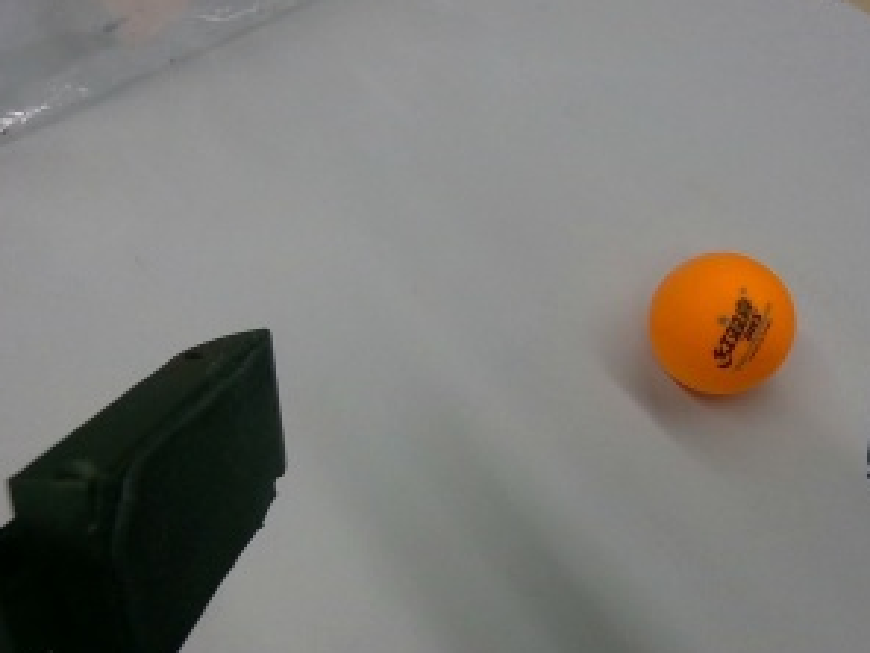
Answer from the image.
Check whether the orange ball @ (718, 313) measures more than 9 cm from side to side.
A. Yes
B. No
Answer: B.
Say the depth of the orange ball @ (718, 313).
A. 33.1 cm
B. 16.3 cm
Answer: B.
